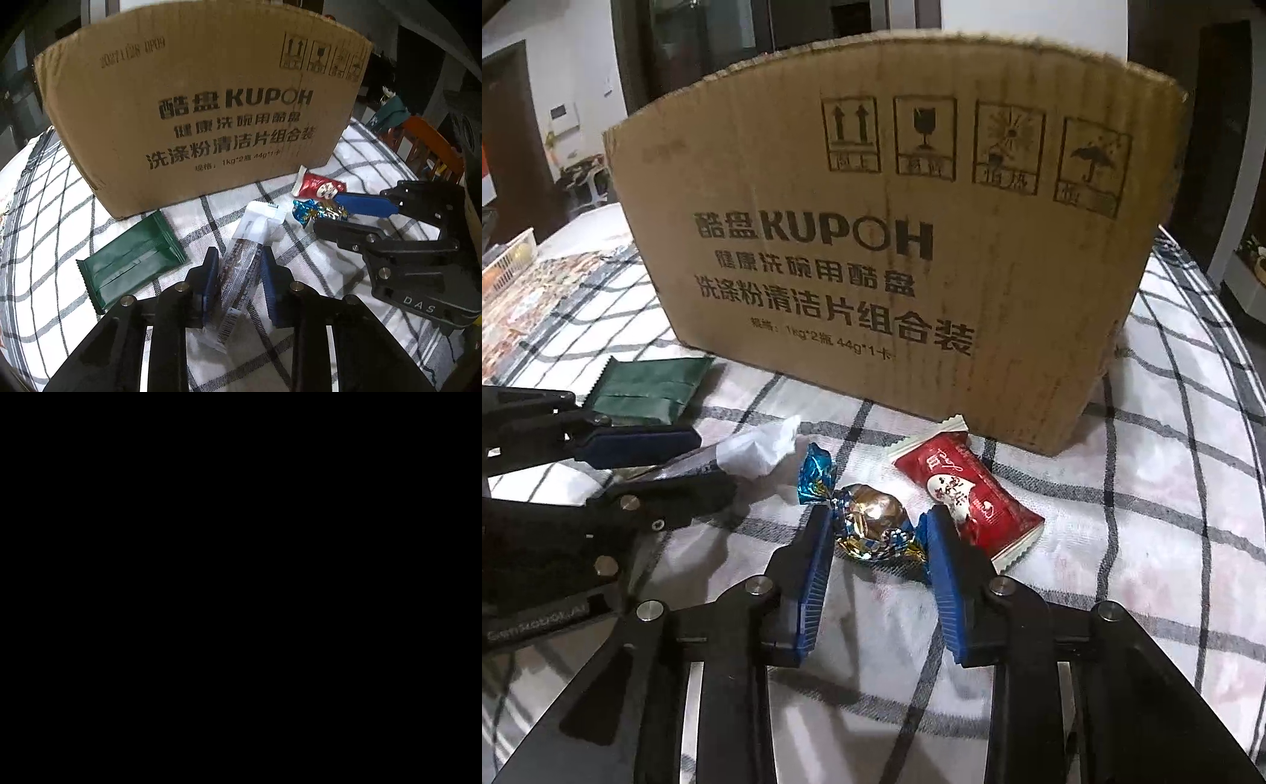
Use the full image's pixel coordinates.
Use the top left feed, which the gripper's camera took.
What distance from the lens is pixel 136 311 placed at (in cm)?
6.2

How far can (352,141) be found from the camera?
24.4 centimetres

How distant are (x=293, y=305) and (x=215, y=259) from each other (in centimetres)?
5.4

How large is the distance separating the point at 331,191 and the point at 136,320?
17.2cm

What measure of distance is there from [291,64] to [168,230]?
14.5 centimetres

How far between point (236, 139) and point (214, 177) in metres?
0.04

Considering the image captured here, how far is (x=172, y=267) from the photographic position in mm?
123

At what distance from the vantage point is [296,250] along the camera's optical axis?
5.56 inches

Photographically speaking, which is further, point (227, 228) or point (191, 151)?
point (227, 228)

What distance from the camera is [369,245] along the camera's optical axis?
8.7 centimetres

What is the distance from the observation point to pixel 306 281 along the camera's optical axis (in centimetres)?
12.6

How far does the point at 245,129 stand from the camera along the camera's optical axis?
119 mm

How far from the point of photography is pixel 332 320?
0.201ft

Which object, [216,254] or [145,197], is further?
[145,197]

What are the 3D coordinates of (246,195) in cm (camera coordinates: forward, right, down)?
(17.0, 0.7, -0.8)

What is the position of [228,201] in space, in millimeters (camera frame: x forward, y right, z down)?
(165, -9, -3)
